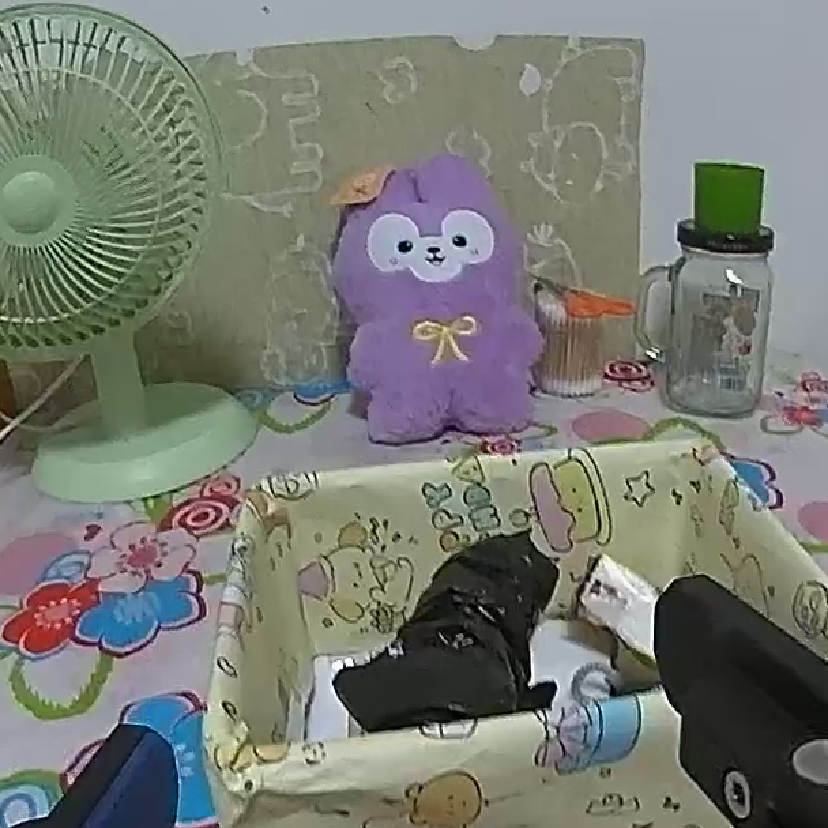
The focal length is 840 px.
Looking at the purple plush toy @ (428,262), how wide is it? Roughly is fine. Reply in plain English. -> roughly 122 mm
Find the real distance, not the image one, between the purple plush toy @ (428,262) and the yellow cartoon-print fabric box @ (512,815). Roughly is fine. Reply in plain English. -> My estimate is 438 mm.
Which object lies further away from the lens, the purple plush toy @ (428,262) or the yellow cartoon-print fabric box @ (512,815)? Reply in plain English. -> The purple plush toy.
